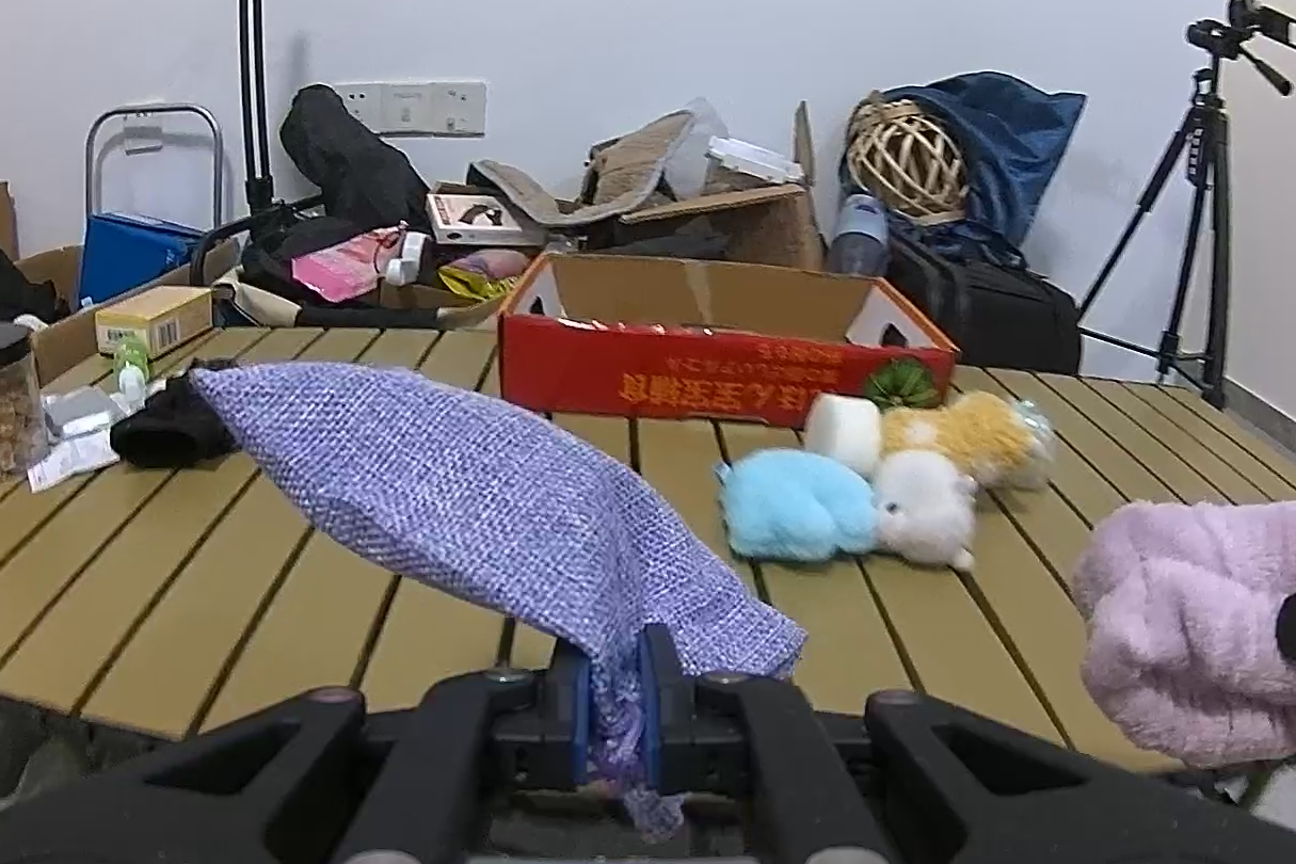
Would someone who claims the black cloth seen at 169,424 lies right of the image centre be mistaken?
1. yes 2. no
1. yes
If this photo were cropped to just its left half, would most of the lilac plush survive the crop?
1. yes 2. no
2. no
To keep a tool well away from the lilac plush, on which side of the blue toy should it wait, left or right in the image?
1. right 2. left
2. left
